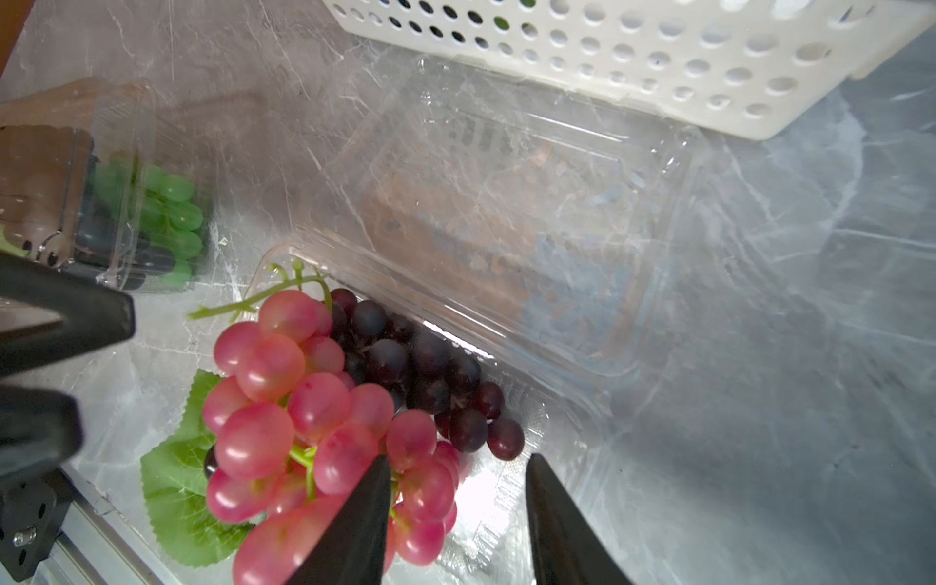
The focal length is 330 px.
> Give the lateral move that would center the gripper on the green leaf at pixel [200, 541].
112 millimetres to the left.
> Give the lateral move that would center the gripper on the white basket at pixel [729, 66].
108 millimetres to the right.
> Give the lateral move that would center the gripper on the container at pixel [105, 185].
209 millimetres to the left.
> tcp to the white basket along the approach axis, how far
Around 92 millimetres.
> Quick one: in the hand's frame, is the container at pixel [105, 185] up or down from the tool line, and how far?
51 millimetres up.
> Tool tip moves 40 millimetres along its heading. Still short of the green leaf at pixel [200, 541] afterwards?
No.
> if the hand moves 80 millimetres straight ahead, does it still fall short of the container at pixel [105, 185]
Yes.
